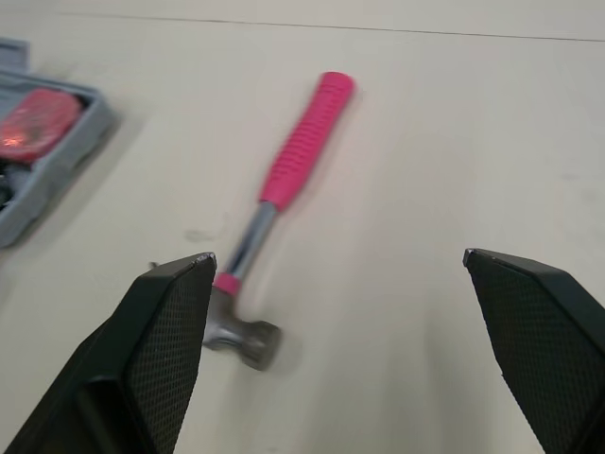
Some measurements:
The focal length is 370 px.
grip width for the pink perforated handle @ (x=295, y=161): 1.9 cm.
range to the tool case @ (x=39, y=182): 21.9 cm.
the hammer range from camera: 15.8 cm.
